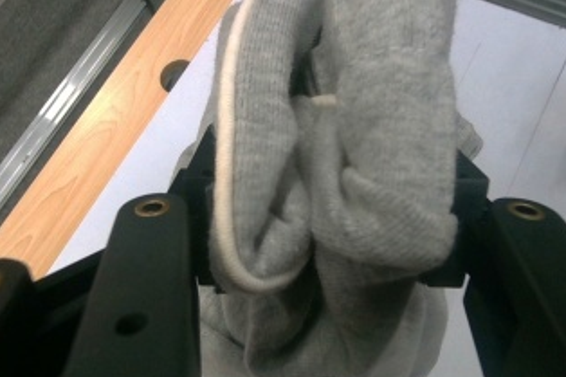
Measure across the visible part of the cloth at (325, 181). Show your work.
Physical span: about 4.6 cm
Edges: (217, 175), (452, 189)
Span in pixels = sqrt((452 - 217)^2 + (189 - 175)^2) = 235 px
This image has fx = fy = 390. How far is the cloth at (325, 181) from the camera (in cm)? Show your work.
Depth = focal length * physical span / span in pixels = 390 * 4.6 / 235 = 7.6 cm
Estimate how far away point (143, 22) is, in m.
1.305
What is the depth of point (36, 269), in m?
0.444
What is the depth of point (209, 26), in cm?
52.2
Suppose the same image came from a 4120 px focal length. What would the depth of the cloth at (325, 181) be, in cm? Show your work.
Depth = focal length * physical span / span in pixels = 4120 * 4.6 / 235 = 80.6 cm
